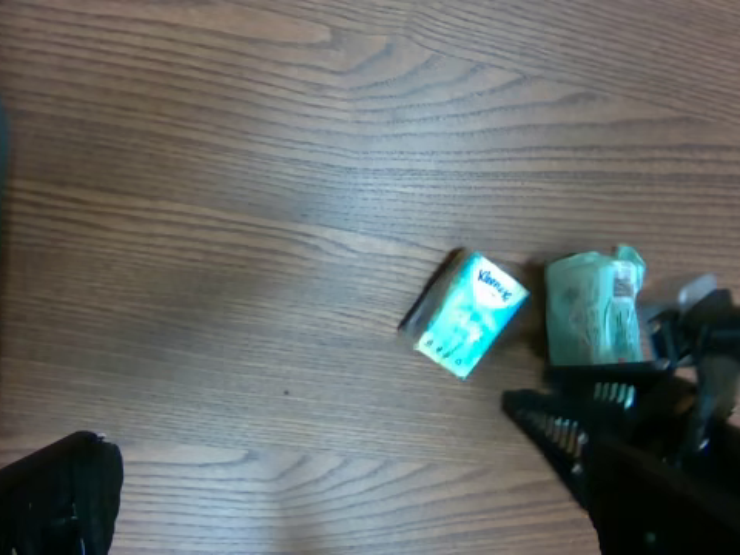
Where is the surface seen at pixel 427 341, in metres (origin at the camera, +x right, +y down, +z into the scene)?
(0.037, 0.042, 0.327)

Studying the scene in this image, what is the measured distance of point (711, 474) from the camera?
0.803ft

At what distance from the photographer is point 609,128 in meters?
0.357

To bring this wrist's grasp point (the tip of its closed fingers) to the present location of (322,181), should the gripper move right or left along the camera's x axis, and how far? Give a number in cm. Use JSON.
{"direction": "left", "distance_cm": 2.6}

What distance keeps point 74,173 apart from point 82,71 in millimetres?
59

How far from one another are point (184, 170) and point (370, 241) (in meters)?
0.127

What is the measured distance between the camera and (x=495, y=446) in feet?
1.263

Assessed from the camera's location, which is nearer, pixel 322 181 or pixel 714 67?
pixel 322 181

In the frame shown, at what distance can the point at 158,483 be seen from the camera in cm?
33.6

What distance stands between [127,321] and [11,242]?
0.267 ft

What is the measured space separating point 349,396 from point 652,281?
246 millimetres

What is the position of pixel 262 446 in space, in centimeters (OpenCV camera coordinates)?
(-7.5, 11.8, 34.7)

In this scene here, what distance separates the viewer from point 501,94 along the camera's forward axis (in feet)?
1.105

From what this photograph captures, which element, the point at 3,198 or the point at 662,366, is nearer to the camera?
the point at 662,366

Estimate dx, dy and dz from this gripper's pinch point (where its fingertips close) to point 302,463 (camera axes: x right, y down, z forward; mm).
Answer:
(-43, 99, 260)

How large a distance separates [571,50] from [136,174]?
29.5 centimetres

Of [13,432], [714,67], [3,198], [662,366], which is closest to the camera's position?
[662,366]

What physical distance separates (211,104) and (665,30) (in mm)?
312

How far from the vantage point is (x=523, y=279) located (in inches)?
14.33

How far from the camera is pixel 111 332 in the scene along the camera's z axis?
1.023 feet

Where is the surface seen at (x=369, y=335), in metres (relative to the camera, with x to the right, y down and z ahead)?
(-0.001, 0.040, 0.348)

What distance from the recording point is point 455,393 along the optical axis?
36.9 centimetres

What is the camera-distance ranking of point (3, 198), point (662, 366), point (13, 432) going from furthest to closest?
point (13, 432) → point (3, 198) → point (662, 366)

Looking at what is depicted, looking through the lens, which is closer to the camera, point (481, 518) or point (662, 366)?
point (662, 366)

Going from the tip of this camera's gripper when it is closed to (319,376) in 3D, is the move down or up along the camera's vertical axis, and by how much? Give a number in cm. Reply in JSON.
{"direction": "down", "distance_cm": 3.5}

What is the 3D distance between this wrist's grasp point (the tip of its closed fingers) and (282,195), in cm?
24.5

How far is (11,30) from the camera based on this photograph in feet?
0.891
